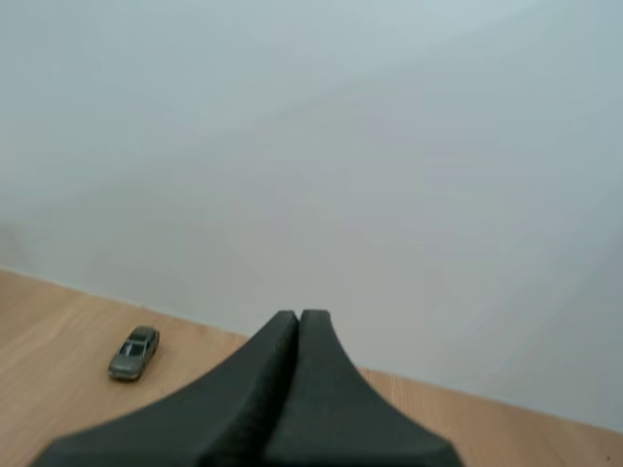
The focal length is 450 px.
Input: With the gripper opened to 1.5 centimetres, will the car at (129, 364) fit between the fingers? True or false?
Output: False.
